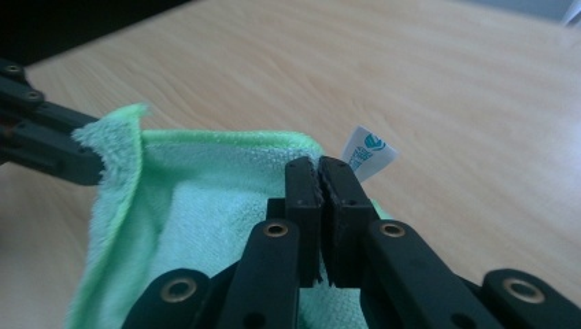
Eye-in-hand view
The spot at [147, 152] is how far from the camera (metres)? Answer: roughly 0.127m
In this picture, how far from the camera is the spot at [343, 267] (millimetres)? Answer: roughly 76mm
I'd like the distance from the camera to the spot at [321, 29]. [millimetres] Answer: roughly 383mm
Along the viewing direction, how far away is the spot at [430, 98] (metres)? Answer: roughly 0.276m
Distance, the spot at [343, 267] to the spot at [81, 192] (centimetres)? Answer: roughly 24.2cm
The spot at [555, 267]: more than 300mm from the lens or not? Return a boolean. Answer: false
